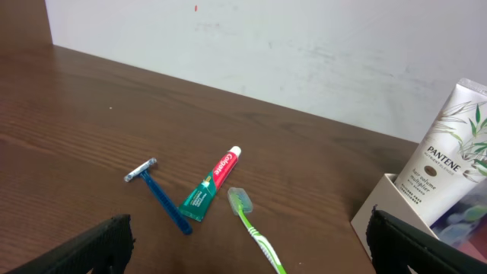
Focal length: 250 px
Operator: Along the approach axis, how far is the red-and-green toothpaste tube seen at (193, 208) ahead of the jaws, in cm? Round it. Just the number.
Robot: 15
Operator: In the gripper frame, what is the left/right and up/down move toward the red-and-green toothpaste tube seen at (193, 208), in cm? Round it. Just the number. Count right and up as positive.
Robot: [-6, -13]
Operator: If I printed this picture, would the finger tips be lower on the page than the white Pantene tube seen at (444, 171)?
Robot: yes
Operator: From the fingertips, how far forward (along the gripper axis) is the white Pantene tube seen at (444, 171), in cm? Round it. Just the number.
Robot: 12
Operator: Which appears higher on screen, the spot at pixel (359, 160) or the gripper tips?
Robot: the spot at pixel (359, 160)
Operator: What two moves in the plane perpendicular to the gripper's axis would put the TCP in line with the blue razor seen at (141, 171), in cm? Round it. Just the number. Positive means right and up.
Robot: [-14, -11]
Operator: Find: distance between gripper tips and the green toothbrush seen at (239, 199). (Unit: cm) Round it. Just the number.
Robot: 23
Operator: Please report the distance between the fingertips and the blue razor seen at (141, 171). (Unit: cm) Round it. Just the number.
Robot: 27
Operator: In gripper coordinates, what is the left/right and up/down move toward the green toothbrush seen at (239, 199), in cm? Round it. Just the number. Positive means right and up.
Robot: [-1, -14]
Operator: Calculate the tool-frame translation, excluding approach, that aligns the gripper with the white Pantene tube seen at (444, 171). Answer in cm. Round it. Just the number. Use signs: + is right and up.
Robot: [18, -6]
